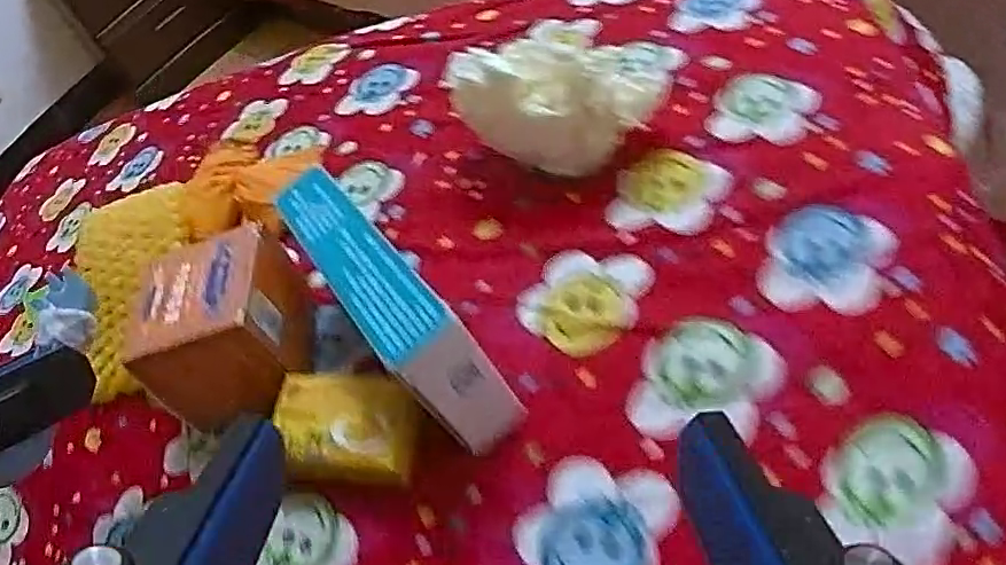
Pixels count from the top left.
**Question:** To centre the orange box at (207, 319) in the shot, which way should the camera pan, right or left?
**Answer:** left

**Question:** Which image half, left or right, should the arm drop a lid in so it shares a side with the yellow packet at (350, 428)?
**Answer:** left

